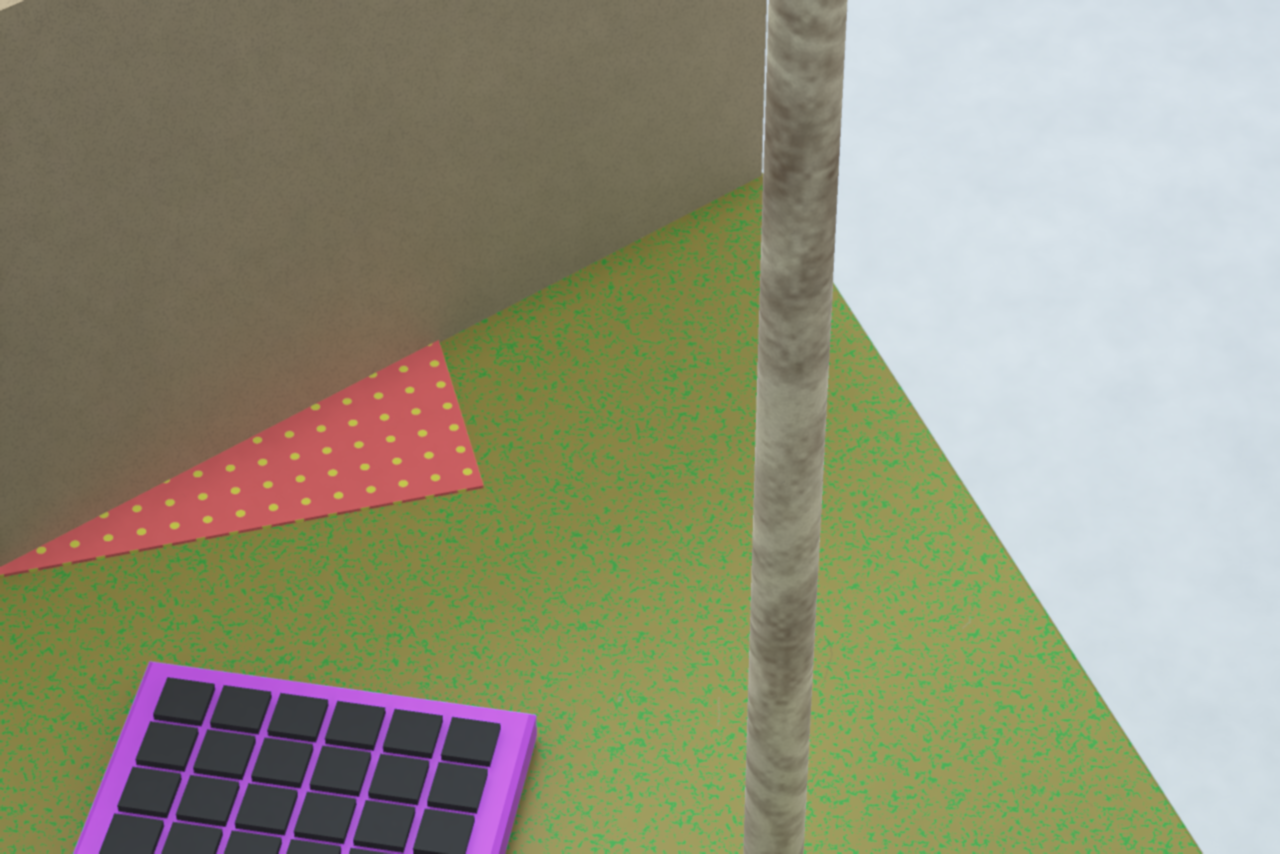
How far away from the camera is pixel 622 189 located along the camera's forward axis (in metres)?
1.15

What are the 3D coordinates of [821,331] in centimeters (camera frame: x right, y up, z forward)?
(4.1, 2.2, 68.5)

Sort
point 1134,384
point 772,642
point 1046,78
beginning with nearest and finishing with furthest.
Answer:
1. point 772,642
2. point 1134,384
3. point 1046,78

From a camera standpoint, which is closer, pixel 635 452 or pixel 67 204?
pixel 67 204

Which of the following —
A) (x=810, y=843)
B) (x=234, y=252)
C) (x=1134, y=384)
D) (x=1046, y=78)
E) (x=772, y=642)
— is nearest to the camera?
(x=772, y=642)

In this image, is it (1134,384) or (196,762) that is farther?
(1134,384)

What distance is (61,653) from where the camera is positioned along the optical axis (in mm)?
1018

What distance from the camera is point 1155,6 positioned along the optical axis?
8.444ft

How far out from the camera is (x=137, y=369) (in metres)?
1.03

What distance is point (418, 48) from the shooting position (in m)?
1.03

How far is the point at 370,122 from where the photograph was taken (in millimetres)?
1037

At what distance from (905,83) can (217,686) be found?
1.59 meters

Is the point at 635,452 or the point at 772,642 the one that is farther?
the point at 635,452

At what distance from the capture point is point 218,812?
3.111ft

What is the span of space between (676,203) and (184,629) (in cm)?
27.0

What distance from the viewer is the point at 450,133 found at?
1066 mm

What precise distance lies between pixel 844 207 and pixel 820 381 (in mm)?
1704

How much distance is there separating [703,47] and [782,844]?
1.328 ft

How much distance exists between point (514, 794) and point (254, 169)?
0.747 ft

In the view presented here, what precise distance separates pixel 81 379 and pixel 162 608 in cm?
8.3

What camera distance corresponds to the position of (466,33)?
3.421 feet

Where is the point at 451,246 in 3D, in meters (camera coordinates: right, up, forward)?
(-0.068, 0.065, 1.101)

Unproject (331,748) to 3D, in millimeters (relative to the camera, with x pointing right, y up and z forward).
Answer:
(-98, -102, 966)
